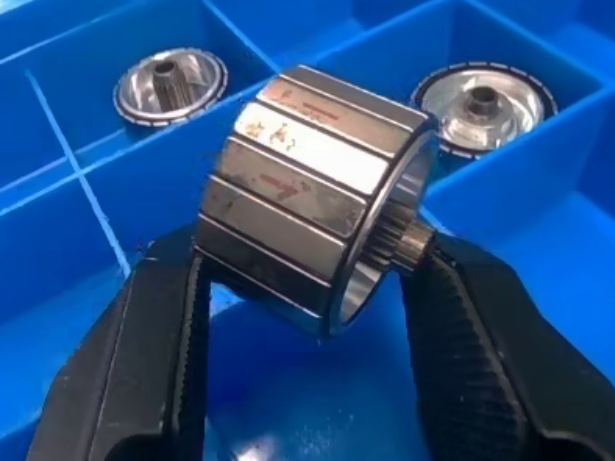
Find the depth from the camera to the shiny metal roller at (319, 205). The range from the camera to the shiny metal roller at (319, 205) is 3 inches.
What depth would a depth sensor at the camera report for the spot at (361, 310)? The spot at (361, 310) sits 4 inches from the camera.
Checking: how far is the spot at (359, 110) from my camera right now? The distance from the camera to the spot at (359, 110) is 3 inches.
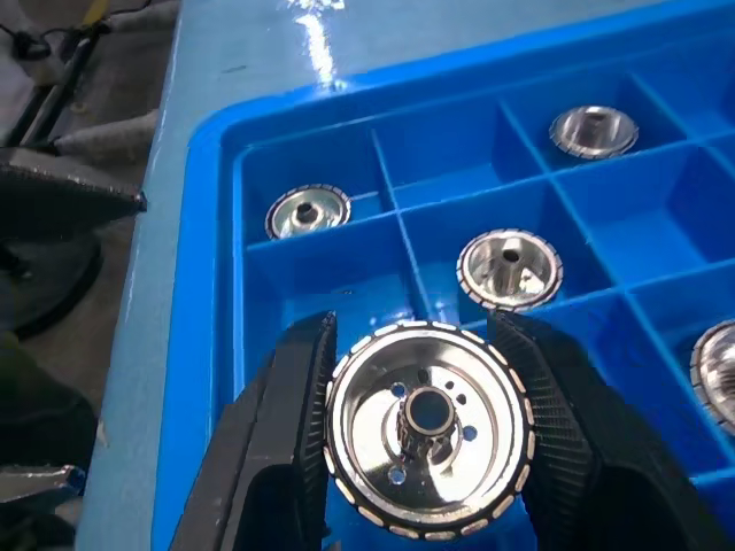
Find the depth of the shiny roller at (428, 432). The range from the camera to the shiny roller at (428, 432) is 3 inches.
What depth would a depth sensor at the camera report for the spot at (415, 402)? The spot at (415, 402) sits 3 inches from the camera.
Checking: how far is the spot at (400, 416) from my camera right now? The distance from the camera to the spot at (400, 416) is 3 inches.
